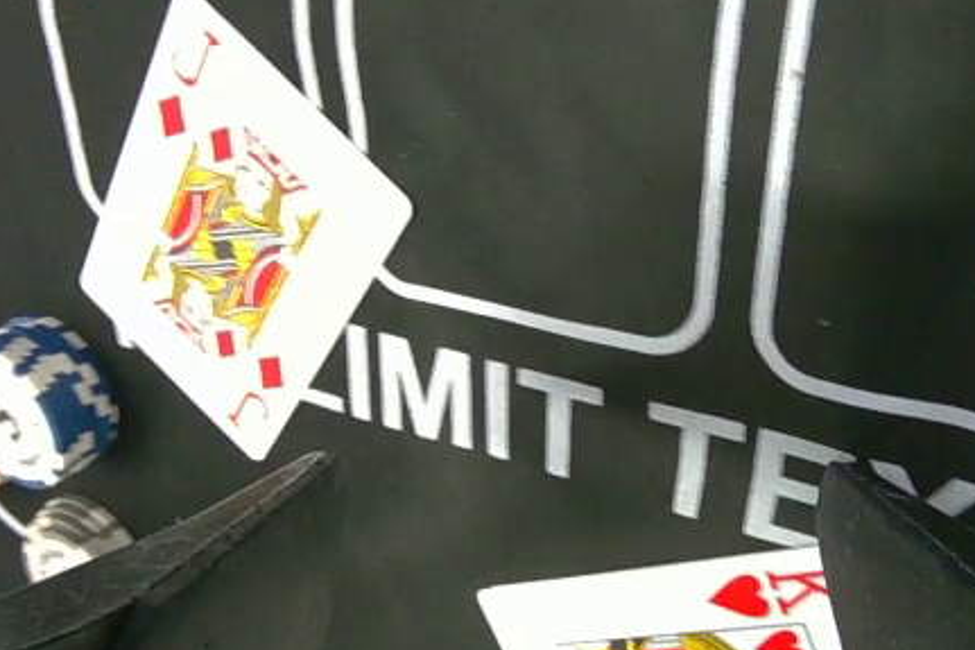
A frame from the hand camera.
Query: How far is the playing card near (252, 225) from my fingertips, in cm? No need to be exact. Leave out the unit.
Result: 9
